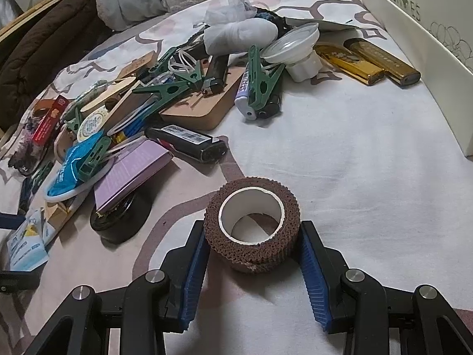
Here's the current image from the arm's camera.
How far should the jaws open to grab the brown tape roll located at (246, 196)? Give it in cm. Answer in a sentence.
In reality, the brown tape roll located at (246, 196) is 4.1 centimetres wide.
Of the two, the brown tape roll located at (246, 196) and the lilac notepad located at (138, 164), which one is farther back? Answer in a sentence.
In this photo, of the brown tape roll located at (246, 196) and the lilac notepad located at (138, 164), the more distant one is the lilac notepad.
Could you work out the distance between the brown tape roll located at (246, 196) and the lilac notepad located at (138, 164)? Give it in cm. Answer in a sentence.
The lilac notepad located at (138, 164) lies at a distance from the brown tape roll located at (246, 196) of about 9.4 centimetres.
